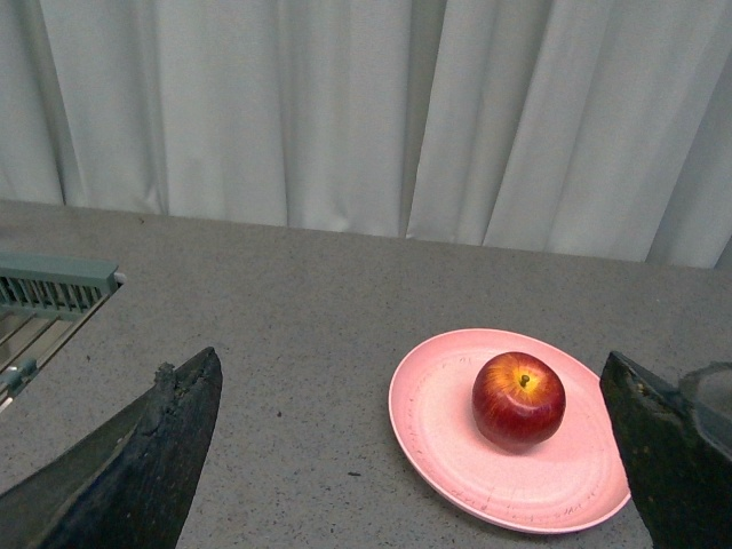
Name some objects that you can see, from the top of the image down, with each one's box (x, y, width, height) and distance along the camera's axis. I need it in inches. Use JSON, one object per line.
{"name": "gray dish rack", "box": [0, 252, 122, 160], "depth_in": 25.8}
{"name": "pink plate", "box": [389, 328, 241, 205], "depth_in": 15.2}
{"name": "red apple", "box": [472, 352, 94, 99], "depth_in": 15.0}

